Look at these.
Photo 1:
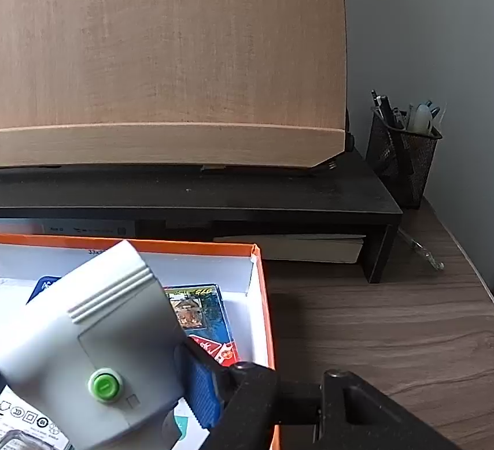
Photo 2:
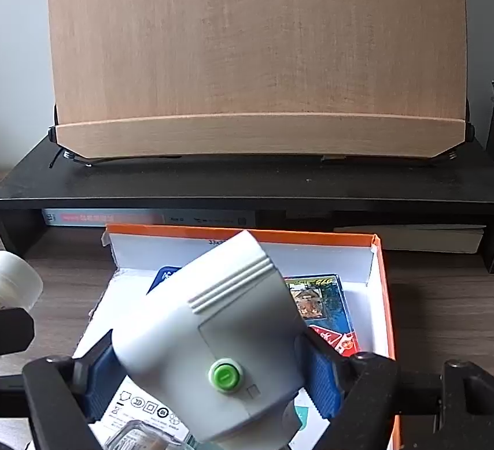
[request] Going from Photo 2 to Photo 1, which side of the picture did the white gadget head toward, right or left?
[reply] Left.
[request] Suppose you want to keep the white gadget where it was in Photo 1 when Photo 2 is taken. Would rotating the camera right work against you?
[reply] No.
